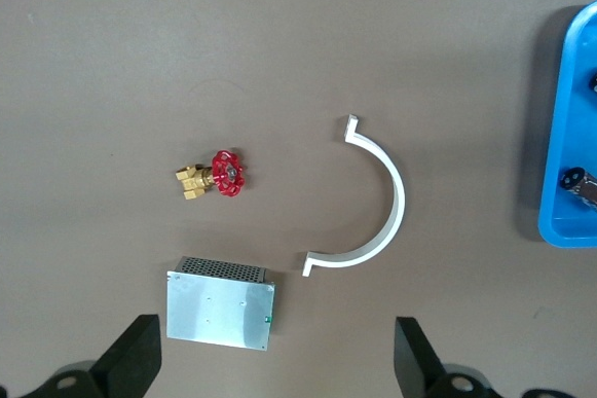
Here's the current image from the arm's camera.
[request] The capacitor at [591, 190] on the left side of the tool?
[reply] Nope.
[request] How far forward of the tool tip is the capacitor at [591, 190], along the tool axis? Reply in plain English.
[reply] Along the tool axis, the capacitor at [591, 190] sits beyond the tool tip by 27.5 centimeters.
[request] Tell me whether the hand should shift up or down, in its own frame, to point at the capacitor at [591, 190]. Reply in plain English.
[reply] For pointing at the capacitor at [591, 190], the required vertical shift in gripper coordinates is up.
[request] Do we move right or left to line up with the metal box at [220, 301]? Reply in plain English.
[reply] In the photo, the metal box at [220, 301] is found to the left of the gripper.
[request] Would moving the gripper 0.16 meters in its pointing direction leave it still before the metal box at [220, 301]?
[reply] Yep.
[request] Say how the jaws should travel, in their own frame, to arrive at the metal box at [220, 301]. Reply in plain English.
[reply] The fingertips will meet the metal box at [220, 301] after a gripper-frame move of 9.0 centimeters to the left, 10.5 centimeters down and 31.3 centimeters forward.
